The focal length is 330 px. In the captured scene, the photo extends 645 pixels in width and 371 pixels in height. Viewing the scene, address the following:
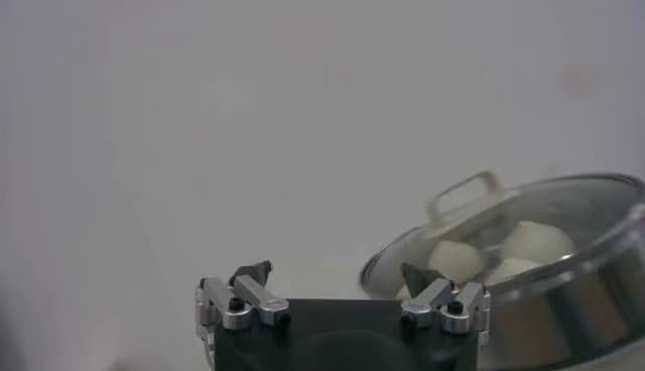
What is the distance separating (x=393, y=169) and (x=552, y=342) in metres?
0.326

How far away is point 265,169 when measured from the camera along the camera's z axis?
52.7 cm

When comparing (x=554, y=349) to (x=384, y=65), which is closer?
(x=554, y=349)

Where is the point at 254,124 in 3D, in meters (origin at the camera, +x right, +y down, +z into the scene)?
(-0.111, -0.099, 0.527)

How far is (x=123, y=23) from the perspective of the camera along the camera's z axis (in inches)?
20.79

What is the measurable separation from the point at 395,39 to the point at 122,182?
48.9cm

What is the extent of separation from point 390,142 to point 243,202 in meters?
0.251

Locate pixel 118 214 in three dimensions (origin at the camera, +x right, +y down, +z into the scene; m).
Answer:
(-0.328, 0.043, 0.525)

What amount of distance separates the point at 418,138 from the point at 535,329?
335 mm

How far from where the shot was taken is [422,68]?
51.9 centimetres

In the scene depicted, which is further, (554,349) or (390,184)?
(390,184)

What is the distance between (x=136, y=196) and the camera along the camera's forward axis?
52.6cm

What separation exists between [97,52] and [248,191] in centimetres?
32.9

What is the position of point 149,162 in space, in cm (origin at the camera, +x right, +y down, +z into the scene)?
(-27.9, -3.8, 52.6)

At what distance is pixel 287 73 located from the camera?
0.526 metres

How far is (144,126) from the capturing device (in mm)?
527

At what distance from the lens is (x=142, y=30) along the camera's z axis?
528mm

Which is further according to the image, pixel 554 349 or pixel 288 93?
pixel 288 93

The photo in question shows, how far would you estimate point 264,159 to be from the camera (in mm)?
527

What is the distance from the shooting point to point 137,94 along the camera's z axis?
1.729ft

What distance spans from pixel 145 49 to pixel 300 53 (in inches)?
9.84
